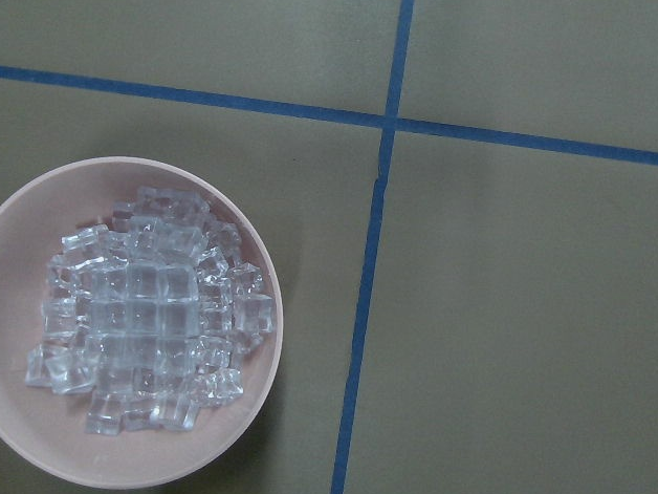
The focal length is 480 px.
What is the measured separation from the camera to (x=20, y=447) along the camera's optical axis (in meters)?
0.294

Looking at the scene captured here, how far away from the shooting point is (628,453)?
1.252 feet

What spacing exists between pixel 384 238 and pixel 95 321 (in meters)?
0.218

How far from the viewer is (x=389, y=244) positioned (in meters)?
0.385

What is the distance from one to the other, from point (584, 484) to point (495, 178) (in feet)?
0.826

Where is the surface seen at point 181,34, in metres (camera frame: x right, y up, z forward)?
(-0.118, 0.170, 0.388)

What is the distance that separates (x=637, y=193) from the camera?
1.249 feet

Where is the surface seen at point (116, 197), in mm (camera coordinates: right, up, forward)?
(-148, 34, 337)

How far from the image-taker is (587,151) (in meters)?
0.381

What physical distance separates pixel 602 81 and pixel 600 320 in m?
0.188

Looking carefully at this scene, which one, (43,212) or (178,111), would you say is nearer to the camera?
(43,212)

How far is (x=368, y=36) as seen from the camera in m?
0.384

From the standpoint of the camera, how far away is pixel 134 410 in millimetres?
337

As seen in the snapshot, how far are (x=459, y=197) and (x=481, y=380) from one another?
0.145 m

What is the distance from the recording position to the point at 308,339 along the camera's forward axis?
0.386 meters

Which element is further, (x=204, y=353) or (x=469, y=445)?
(x=469, y=445)

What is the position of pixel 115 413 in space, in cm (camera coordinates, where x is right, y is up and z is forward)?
(-14.9, -11.6, 33.7)

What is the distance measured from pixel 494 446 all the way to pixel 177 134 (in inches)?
13.92

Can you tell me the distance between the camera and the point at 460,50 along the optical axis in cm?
38.3

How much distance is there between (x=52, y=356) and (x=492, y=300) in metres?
0.326
